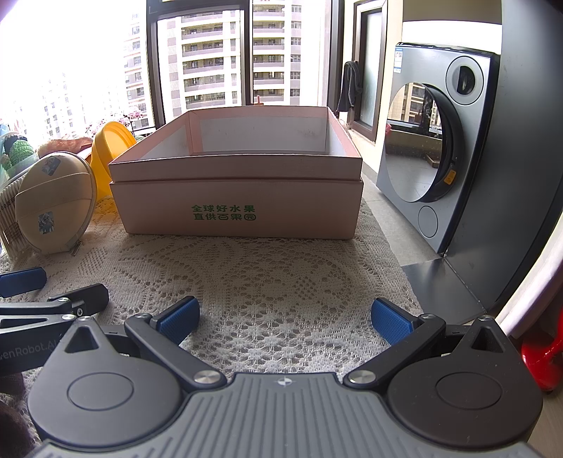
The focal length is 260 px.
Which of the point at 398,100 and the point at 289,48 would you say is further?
the point at 289,48

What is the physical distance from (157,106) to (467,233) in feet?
6.771

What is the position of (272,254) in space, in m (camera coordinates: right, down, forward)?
(-0.007, 0.012, 0.189)

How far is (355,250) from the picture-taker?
19.3 cm

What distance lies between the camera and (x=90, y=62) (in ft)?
4.150

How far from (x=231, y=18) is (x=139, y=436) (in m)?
2.087

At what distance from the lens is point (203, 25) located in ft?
4.402

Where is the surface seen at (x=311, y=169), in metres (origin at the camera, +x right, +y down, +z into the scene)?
(0.019, -0.045, 0.170)

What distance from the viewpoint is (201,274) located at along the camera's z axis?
0.171 m

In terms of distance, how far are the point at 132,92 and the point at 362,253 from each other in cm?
212.7

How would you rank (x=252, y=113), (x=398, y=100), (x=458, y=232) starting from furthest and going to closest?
(x=398, y=100), (x=458, y=232), (x=252, y=113)

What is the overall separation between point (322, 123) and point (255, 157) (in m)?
0.200

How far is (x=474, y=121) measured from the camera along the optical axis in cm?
61.9

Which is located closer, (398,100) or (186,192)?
(186,192)

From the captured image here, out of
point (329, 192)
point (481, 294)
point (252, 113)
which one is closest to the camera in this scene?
point (329, 192)

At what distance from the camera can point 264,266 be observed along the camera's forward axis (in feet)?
0.587

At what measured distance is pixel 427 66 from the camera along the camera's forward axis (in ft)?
2.484

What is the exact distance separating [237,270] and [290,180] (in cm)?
7.0

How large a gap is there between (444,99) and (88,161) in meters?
0.992

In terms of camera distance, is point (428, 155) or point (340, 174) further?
point (428, 155)

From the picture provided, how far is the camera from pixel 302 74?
171.5 centimetres

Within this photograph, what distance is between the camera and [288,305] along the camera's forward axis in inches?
6.04

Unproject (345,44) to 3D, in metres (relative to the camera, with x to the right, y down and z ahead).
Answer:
(0.453, -1.388, 1.478)
